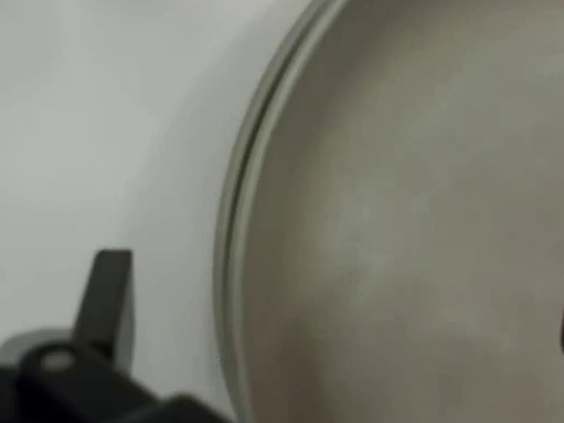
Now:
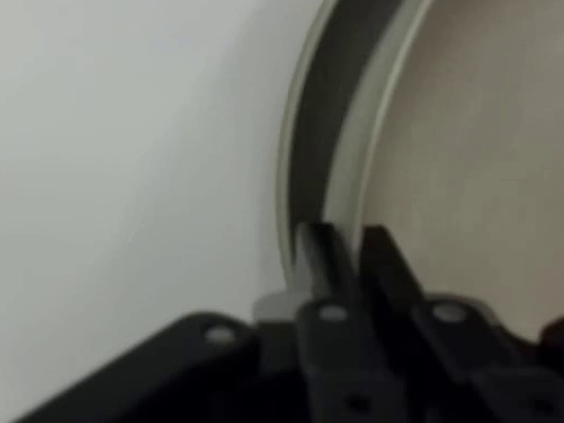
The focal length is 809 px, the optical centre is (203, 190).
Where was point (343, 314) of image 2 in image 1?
on the gripper
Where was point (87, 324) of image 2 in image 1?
out of view
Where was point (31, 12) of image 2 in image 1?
[121, 123]
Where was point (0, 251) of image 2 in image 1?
hidden
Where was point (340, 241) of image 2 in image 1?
on the gripper
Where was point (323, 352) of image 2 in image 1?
on the gripper
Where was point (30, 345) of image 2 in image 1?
out of view
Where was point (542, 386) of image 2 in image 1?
on the gripper
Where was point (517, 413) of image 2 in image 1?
on the gripper
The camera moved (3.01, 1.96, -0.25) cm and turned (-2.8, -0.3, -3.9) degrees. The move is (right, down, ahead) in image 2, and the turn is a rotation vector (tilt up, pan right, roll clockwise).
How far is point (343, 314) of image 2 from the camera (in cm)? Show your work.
In image 1: it moves with the camera, so can't triangulate
Depth by eye ≈ 12.7 cm
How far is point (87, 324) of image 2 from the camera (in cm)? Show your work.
In image 1: out of view, so can't triangulate
Depth by eye ≈ 26.0 cm
